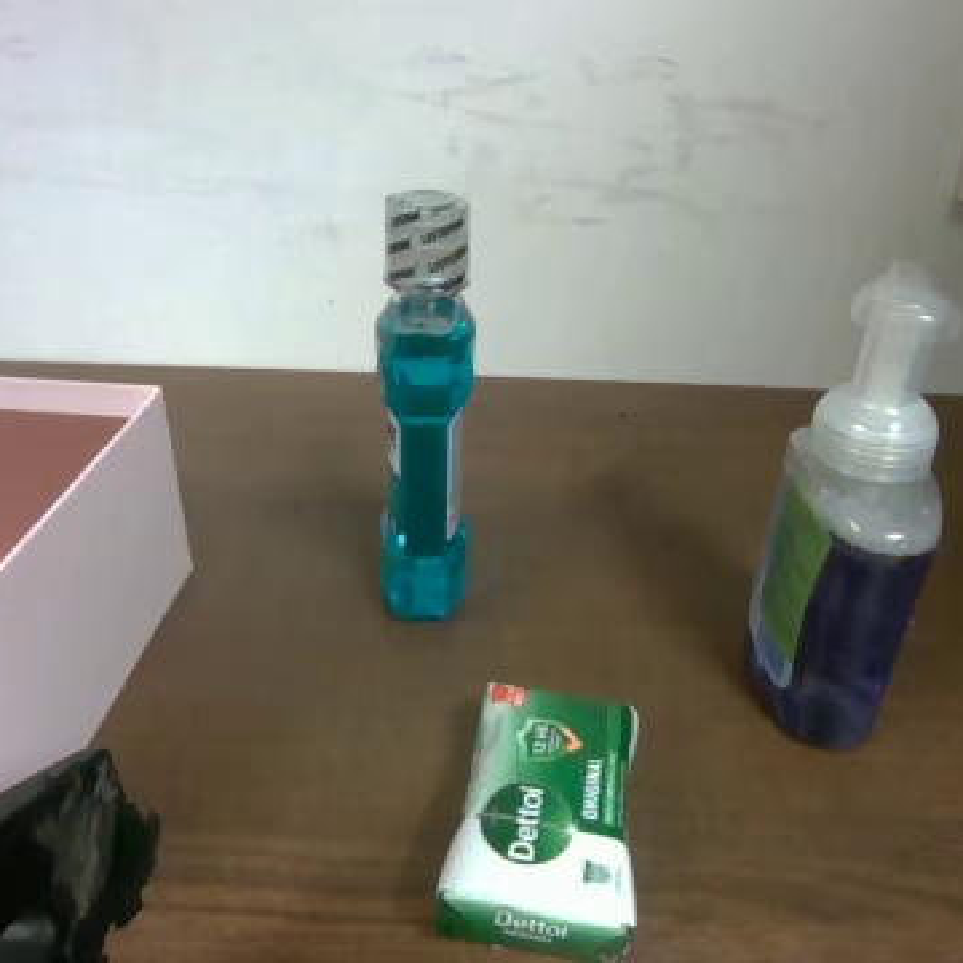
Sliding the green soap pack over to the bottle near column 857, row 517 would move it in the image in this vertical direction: up.
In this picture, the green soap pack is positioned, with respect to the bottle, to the left.
